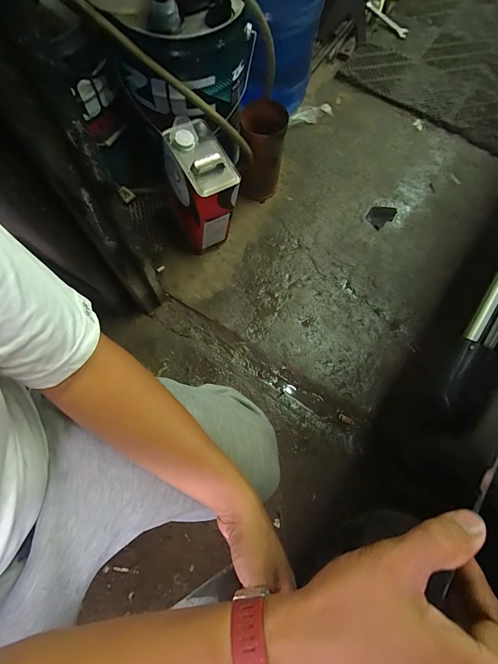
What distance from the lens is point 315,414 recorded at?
0.791m

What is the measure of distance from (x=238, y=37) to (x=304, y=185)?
15.46 inches

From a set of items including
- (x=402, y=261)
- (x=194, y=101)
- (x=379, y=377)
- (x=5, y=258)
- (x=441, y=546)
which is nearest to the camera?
(x=441, y=546)

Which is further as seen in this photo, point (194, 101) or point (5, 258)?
point (194, 101)

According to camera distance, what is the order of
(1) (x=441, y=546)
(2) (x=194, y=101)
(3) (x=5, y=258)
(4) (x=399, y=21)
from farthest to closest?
(4) (x=399, y=21) → (2) (x=194, y=101) → (3) (x=5, y=258) → (1) (x=441, y=546)

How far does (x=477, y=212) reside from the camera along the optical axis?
3.155ft

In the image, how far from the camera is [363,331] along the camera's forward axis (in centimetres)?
85.9

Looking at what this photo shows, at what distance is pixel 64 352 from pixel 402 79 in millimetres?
1348

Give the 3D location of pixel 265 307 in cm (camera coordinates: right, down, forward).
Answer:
(4.1, -5.9, 86.3)

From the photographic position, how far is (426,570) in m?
0.179

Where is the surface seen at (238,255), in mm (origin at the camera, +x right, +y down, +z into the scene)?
(-33, -211, 912)

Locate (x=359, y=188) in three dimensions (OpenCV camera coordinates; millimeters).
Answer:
(330, -427, 1005)

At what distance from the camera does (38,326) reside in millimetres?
262

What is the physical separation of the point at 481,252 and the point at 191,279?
836 mm

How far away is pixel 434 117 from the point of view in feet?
3.563

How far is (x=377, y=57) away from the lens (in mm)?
1128

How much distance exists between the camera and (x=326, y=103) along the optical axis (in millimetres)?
1044

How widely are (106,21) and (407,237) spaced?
33.57 inches

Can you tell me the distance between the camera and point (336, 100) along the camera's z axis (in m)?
1.095

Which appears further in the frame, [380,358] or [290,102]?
[290,102]

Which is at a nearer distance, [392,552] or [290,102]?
[392,552]

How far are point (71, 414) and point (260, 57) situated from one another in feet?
2.930

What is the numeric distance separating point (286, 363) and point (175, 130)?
0.585 m
